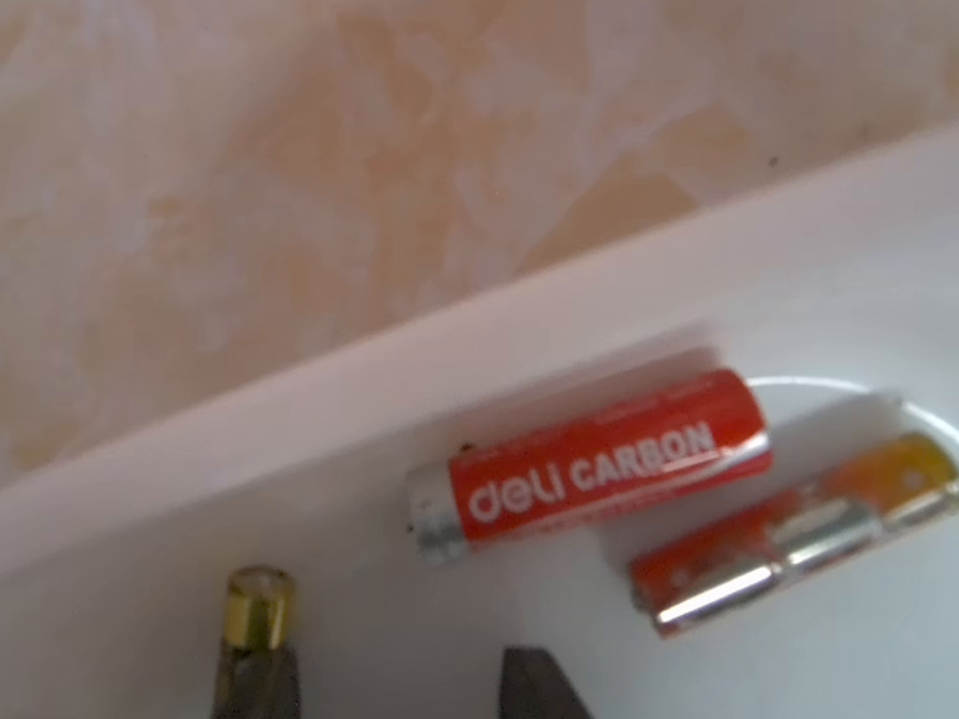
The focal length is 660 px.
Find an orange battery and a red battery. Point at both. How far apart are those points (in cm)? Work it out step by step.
Orange battery: pixel (901, 485), depth ≈ 9.1 cm
Red battery: pixel (679, 440), depth ≈ 9.0 cm
Gap across the image ≈ 3.2 cm
Depth gap = 9.1 - 9.0 = 0.1 cm
Distance = √(gap across the image² + depth gap²) = √(3.2² + 0.1²) = 3.2 cm
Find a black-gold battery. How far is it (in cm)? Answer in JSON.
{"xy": [257, 611], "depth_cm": 10.5}
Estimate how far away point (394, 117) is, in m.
0.112
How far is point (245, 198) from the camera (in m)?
0.116
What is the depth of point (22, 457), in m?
0.122
